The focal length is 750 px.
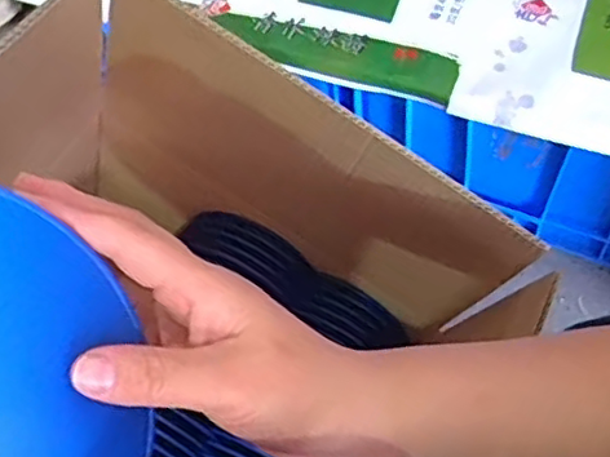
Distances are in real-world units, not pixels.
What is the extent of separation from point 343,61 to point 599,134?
0.240 meters

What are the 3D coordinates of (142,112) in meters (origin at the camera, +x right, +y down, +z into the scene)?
(-0.163, -0.117, 0.775)

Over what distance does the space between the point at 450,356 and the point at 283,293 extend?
46.3cm

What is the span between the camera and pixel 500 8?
28.52 inches

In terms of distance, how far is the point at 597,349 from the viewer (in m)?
0.346

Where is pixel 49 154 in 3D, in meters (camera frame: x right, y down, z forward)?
(-0.276, -0.081, 0.840)

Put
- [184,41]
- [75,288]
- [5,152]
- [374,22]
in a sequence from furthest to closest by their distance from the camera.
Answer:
[5,152] → [374,22] → [184,41] → [75,288]

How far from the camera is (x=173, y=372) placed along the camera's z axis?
27.5cm

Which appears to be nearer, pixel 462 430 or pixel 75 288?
pixel 75 288

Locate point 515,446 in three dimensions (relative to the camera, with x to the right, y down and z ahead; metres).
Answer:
(0.094, 0.098, 0.326)

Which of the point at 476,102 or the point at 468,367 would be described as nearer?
the point at 468,367

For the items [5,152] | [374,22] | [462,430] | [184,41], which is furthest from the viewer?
[5,152]

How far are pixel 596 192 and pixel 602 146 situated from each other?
0.344 metres

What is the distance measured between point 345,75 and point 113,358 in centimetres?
47.1

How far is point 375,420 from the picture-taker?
299 mm

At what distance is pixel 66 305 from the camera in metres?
0.283

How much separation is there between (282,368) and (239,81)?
391mm

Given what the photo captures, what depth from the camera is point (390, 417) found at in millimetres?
301

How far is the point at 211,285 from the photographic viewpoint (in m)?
0.293

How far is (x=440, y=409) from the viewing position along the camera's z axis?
30.9 centimetres

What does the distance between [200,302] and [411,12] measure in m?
0.514

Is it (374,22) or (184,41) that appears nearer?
(184,41)

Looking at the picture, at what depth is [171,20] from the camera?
2.024 feet
